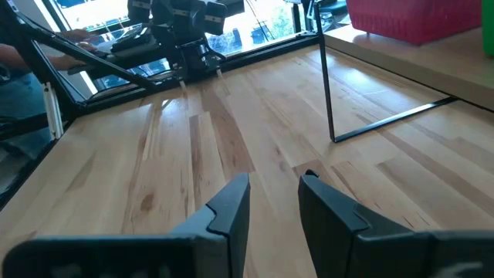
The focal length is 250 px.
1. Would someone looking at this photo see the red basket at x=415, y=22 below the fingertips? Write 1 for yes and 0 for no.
0
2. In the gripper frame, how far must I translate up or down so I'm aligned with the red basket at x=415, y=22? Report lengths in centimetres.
up 7.3
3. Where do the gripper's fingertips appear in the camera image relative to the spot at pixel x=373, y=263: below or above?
above
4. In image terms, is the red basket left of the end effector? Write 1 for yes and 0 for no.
0
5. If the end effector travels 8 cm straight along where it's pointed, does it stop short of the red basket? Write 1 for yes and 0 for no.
1
